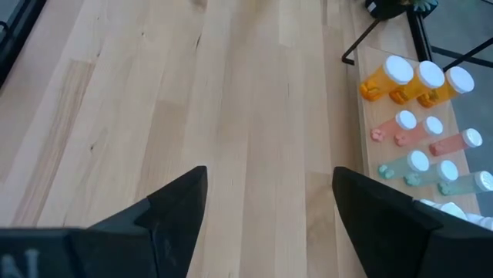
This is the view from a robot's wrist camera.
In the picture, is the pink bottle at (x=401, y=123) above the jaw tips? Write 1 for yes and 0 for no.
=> 1
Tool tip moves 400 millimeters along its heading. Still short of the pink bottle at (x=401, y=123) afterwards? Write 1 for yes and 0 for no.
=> 0
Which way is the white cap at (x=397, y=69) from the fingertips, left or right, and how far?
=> 211 millimeters to the right
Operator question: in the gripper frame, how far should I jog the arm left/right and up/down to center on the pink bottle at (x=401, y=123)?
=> 199 millimeters to the right / 42 millimeters down
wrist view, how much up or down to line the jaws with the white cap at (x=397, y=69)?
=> 23 millimeters up
